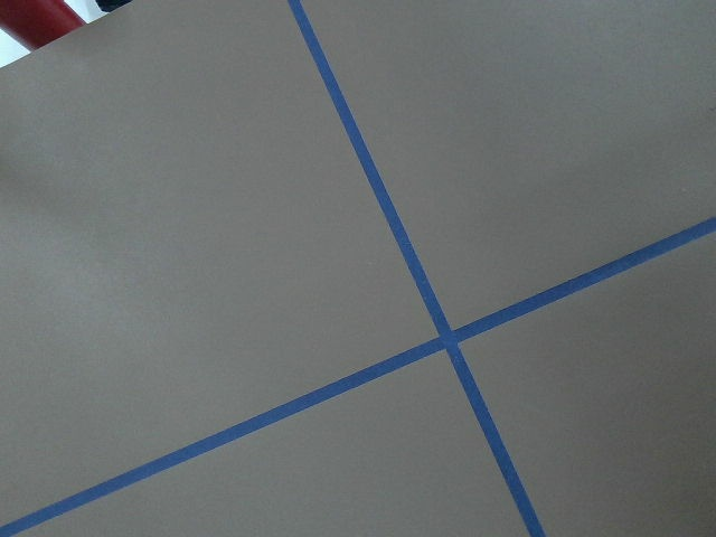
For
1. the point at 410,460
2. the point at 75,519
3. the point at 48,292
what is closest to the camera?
the point at 410,460

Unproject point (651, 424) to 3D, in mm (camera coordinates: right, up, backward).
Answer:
(209, -109, -370)

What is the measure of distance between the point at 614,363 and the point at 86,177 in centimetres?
46.0

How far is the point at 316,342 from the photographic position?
0.411m

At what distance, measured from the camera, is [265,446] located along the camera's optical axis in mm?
403

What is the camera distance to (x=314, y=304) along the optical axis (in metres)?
0.415

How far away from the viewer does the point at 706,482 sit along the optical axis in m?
0.360

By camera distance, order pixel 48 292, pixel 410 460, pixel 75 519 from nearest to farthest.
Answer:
pixel 410 460 → pixel 75 519 → pixel 48 292

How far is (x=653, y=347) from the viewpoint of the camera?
1.239ft

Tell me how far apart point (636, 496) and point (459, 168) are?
0.272m

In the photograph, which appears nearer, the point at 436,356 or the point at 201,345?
the point at 436,356

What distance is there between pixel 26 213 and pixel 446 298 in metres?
0.376

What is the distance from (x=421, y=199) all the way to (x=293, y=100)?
14.1cm

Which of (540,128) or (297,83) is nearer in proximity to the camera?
(540,128)

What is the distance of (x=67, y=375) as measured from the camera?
1.421 feet

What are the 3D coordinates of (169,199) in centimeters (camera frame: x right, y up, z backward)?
(-16.2, 6.2, -44.6)

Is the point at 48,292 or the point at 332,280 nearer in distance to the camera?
the point at 332,280

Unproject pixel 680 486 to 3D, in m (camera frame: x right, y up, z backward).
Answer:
(0.225, -0.150, -0.362)

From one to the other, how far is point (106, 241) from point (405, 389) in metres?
0.283

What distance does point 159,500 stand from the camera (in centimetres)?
40.8

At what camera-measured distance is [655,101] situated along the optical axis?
0.405 meters

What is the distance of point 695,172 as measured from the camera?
1.289ft

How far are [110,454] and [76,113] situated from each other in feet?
0.989
